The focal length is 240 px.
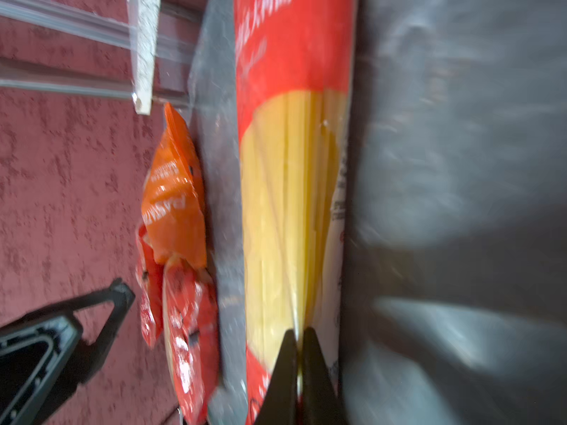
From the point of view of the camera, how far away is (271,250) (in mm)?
99

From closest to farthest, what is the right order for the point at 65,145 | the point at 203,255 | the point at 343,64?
the point at 343,64, the point at 203,255, the point at 65,145

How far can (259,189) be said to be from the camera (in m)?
0.102

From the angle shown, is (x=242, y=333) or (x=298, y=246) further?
(x=242, y=333)

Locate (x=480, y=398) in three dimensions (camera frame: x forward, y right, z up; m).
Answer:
(0.069, 0.058, -0.051)

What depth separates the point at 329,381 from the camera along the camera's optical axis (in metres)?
0.068

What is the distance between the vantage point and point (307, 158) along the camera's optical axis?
0.085 m

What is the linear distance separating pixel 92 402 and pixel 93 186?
438 mm

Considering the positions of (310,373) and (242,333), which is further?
(242,333)

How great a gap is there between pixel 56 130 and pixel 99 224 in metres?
0.205

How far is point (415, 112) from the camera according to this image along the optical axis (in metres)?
0.078

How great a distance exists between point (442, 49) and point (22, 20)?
820 millimetres

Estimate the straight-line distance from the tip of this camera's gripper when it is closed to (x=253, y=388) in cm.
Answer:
4.9

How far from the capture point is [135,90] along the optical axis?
302 millimetres

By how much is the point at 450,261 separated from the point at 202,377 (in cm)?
28.3

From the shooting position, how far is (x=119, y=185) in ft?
1.937

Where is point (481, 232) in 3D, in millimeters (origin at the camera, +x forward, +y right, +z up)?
(65, 56, -5)

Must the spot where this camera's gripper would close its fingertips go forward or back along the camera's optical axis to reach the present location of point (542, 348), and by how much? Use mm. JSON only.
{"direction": "back", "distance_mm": 39}

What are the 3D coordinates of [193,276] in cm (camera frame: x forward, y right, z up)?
(27.7, -10.1, -6.8)

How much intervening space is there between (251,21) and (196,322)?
0.263 m

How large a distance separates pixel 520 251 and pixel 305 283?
63mm

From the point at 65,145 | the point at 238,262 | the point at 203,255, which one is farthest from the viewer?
the point at 65,145

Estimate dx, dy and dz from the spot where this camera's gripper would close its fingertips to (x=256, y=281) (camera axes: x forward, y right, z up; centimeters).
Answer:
(1.5, -1.6, 1.9)

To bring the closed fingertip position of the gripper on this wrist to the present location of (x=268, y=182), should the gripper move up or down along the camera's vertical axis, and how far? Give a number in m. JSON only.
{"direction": "up", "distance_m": 0.060}

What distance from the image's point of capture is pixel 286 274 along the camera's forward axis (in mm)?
93

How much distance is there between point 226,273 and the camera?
263mm

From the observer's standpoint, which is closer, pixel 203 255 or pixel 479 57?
pixel 479 57
